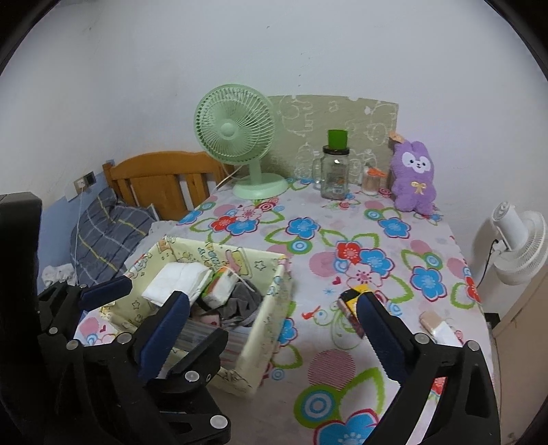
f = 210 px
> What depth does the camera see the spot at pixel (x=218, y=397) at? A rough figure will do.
19 cm
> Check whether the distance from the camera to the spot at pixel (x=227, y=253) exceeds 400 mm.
nope
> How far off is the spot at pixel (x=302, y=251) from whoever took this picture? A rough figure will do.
39 cm
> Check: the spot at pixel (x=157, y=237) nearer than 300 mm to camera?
nope
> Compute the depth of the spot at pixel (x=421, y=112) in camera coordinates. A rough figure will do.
43 cm
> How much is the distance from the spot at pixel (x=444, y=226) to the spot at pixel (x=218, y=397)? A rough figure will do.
61 cm
